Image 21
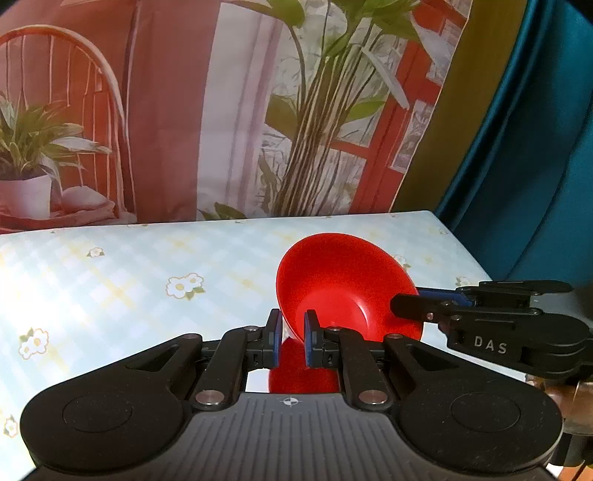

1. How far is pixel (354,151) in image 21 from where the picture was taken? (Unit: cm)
45.6 cm
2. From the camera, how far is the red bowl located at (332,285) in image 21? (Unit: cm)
23.1 cm
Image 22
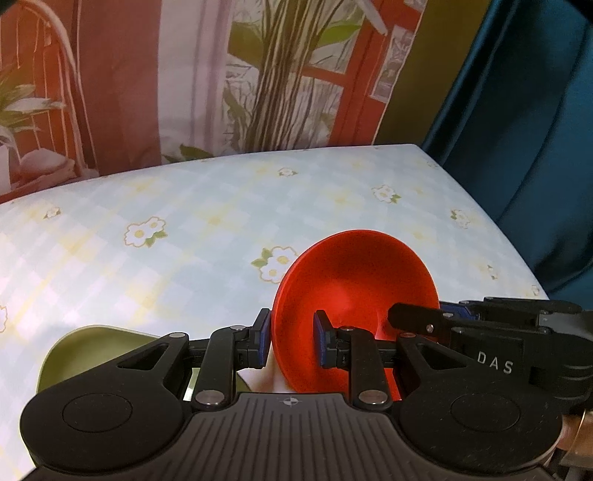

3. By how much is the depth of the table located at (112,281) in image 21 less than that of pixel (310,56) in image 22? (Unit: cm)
5.3 cm
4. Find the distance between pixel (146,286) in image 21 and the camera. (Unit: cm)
29.5 cm
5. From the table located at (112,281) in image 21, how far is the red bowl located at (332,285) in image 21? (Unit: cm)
25.9 cm
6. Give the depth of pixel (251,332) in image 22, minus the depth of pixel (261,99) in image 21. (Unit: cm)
-24.9 cm
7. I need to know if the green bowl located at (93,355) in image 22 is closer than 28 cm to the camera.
yep
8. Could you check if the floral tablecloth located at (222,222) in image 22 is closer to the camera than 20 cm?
nope
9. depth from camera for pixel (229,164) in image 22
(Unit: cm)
36.0 cm
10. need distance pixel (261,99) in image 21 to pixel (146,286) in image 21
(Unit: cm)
29.9 cm
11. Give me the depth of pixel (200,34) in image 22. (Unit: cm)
26.4 cm
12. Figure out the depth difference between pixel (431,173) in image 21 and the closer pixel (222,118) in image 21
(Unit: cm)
21.7 cm
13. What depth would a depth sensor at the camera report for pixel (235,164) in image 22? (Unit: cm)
36.1 cm
